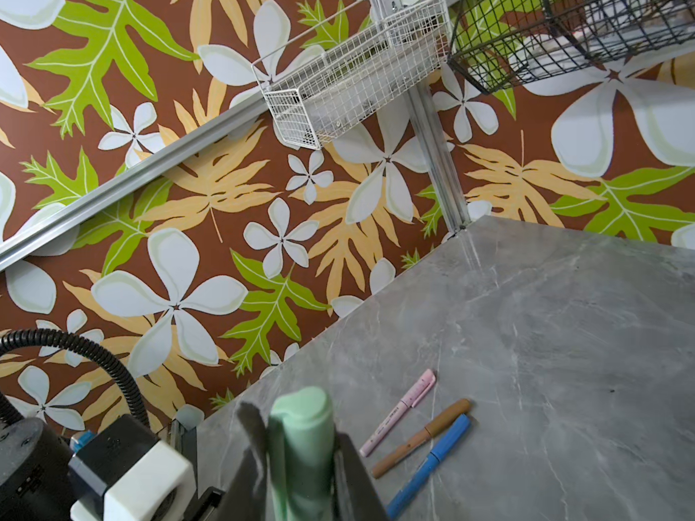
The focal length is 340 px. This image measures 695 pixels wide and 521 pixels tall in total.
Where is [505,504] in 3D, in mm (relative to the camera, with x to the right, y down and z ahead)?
(141, 210, 338)

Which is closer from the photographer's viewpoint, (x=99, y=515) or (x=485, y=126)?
(x=99, y=515)

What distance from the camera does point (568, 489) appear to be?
331 mm

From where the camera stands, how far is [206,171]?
56.6 cm

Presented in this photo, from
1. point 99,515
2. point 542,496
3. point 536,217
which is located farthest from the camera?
point 536,217

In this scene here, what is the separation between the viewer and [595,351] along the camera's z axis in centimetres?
42.7

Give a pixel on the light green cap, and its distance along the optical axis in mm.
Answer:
[303,461], 83 mm

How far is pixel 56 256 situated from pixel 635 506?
740 millimetres

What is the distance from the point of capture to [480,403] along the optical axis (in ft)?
1.403

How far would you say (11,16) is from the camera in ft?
1.329

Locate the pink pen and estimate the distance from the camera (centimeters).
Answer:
[399, 411], 45.1 centimeters

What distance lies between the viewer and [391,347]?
563 mm

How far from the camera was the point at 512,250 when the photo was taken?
63.5cm

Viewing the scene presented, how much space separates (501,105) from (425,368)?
0.412 meters

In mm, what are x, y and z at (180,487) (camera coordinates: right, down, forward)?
(-75, 95, 142)

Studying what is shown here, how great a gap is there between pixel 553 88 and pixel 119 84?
0.632m

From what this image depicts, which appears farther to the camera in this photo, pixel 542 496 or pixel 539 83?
pixel 539 83

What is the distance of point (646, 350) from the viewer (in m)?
0.406

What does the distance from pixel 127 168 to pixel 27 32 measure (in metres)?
0.206
